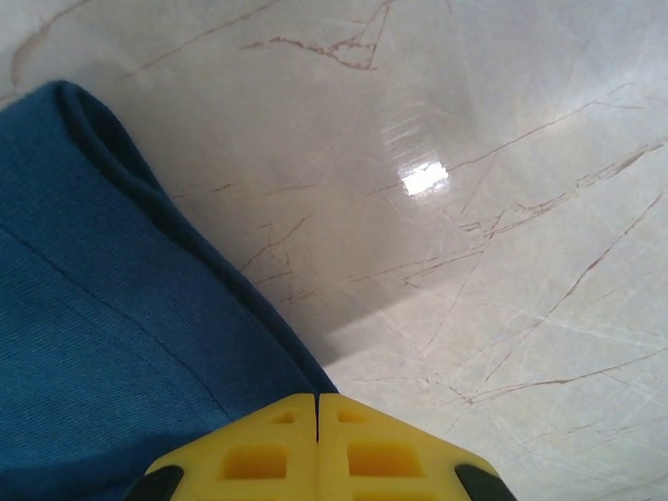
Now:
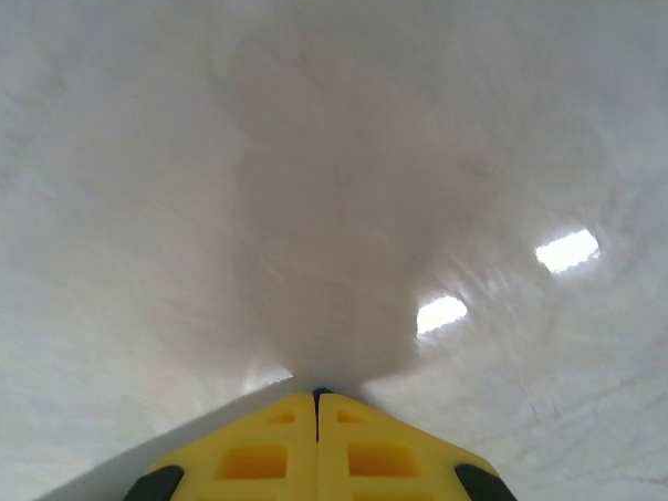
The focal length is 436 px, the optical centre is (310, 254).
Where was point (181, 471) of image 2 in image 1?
on the gripper
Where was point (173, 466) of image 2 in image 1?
on the gripper
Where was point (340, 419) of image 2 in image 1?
on the gripper
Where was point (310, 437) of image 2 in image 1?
on the gripper
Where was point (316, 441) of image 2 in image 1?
on the gripper
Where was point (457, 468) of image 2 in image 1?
on the gripper
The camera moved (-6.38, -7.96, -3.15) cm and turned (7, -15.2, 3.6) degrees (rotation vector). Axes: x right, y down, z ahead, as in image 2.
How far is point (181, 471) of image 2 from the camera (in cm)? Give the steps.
Same point in image 1: it moves with the camera, so can't triangulate
Depth by eye ≈ 6.2 cm
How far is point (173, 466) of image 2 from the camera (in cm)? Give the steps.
Same point in image 1: it moves with the camera, so can't triangulate
Depth by eye ≈ 6.4 cm
